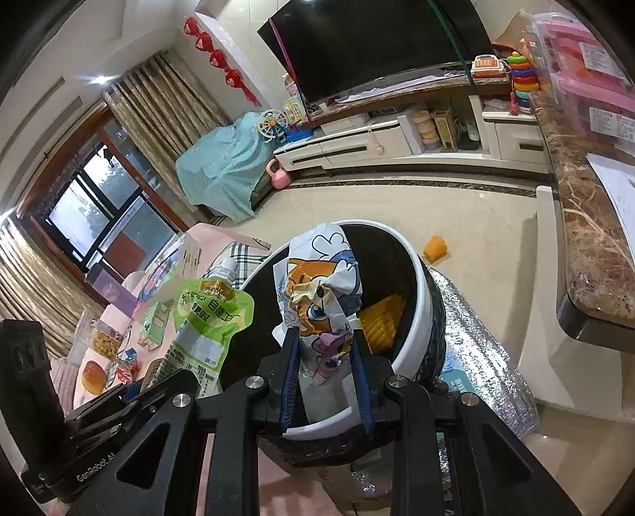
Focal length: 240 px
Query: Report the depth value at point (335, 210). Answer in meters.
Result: 1.31 metres
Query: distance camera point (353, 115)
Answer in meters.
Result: 1.10 metres
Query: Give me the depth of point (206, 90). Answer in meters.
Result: 1.98 metres
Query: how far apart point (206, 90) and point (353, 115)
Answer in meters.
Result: 2.15 metres
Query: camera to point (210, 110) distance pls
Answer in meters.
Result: 2.13 metres
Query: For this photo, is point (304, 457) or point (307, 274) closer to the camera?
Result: Point (307, 274)
